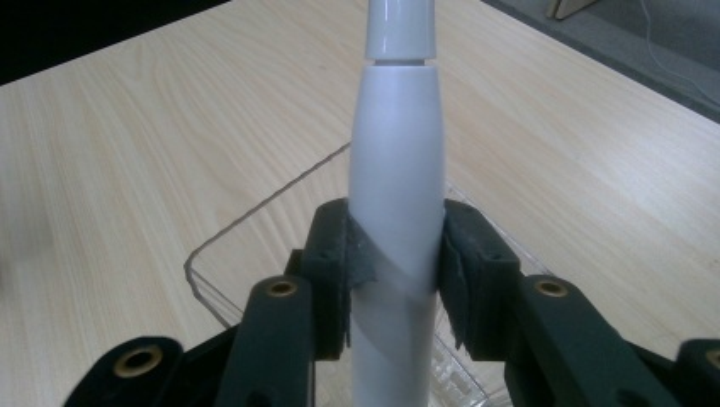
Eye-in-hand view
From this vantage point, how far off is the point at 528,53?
0.352m
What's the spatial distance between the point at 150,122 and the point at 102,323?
0.180m
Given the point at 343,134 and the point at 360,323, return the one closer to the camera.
The point at 360,323
